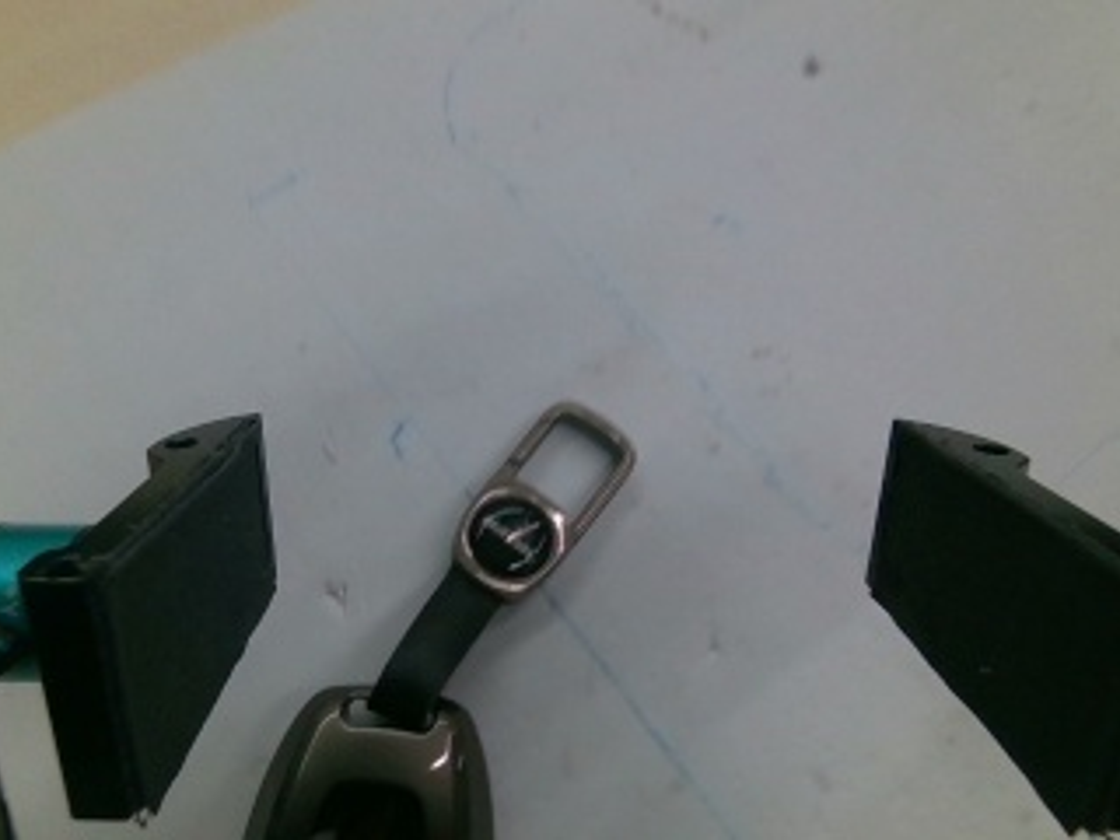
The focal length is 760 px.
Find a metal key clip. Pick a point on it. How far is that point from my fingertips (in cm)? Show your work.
Where the fingertips would meet: at (562, 470), depth ≈ 11.4 cm
Metal key clip: at (519, 533), depth ≈ 14.5 cm
Ahead = object depth − fingertip depth = 14.5 − 11.4 = 3.1 cm
Right of the fingertips ≈ -0.5 cm
Down from the fingertips ≈ 1.4 cm
Straight-line distance = √(ahead² + right² + down²) = √(3.1² + (-0.5)² + 1.4²) = 3.4 cm
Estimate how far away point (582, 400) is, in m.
0.165
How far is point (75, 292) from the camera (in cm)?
16.8
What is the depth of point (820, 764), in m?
0.142
